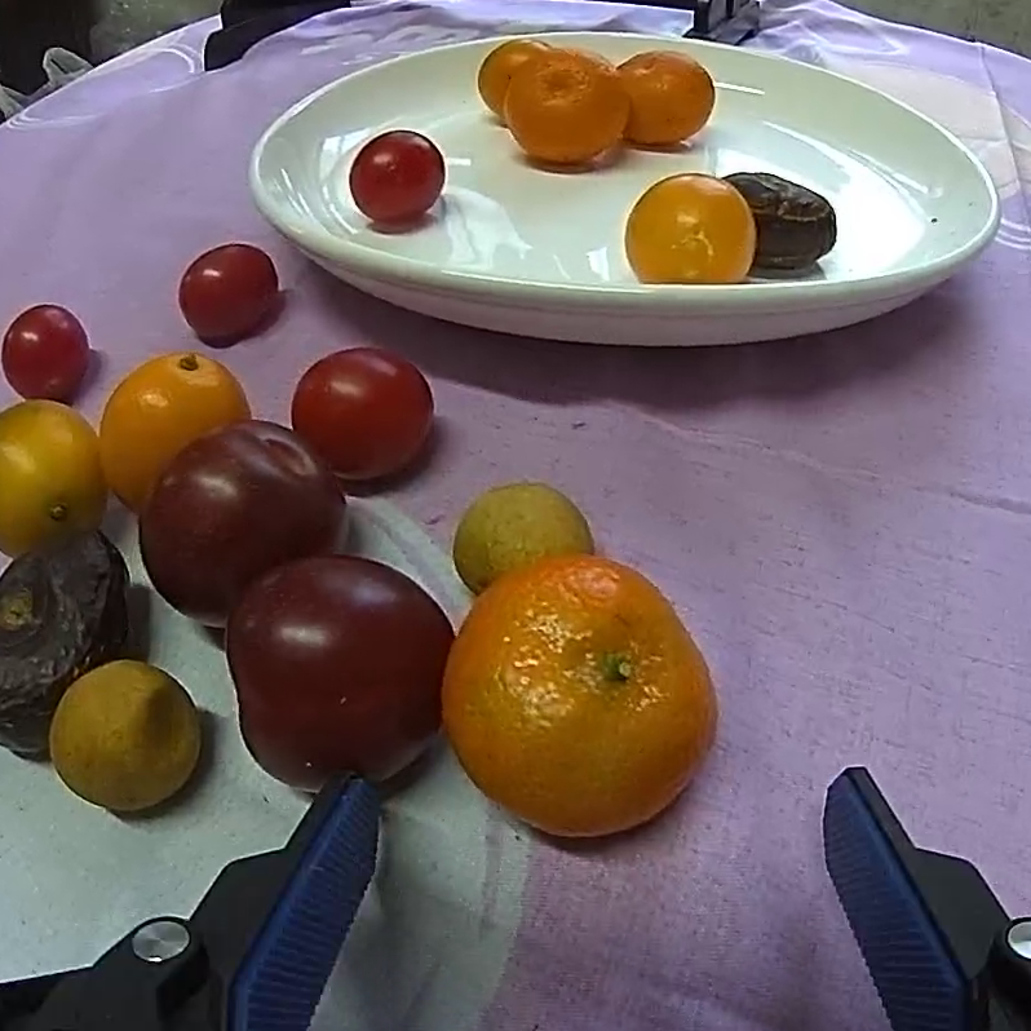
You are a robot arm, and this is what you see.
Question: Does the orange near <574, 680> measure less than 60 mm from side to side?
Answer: yes

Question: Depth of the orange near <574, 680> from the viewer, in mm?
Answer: 110

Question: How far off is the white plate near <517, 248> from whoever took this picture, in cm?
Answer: 22.9

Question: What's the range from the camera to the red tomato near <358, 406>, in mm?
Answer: 160

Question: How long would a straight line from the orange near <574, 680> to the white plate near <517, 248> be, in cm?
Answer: 16.7

